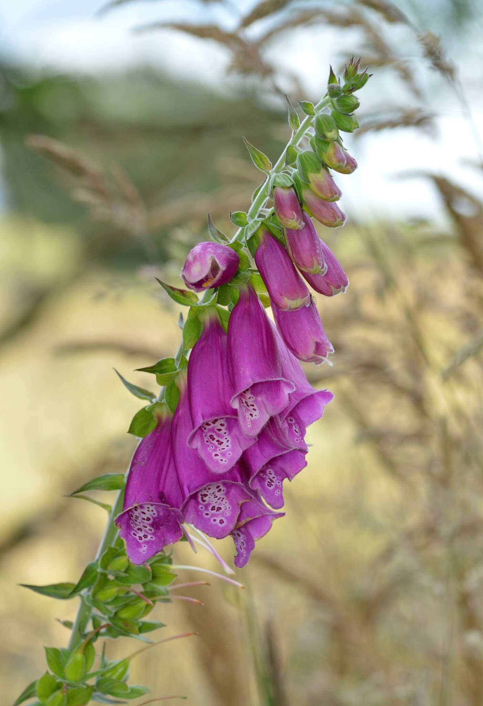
Estimate the bud with purple tip near (209, 266)'s real width, not how big it looks in the image. I need it in metres.
Answer:
Roughly 0.013 metres.
Whats the length of the purple foxglove flower near (213, 400)
I need it in metres.
Answer:
0.048 metres or so.
How far apart are the plant stem near (100, 551) and the flower bud near (280, 273) in real space, point to point (metres)?
Answer:
That's roughly 0.100 metres.
How far away does the drooping flower bell near (201, 481) sit from the point where this was shot (metres)?
Answer:
It's about 0.254 metres away.
Length of the flower bud near (280, 273) (metres)?
Answer:
About 0.025 metres.
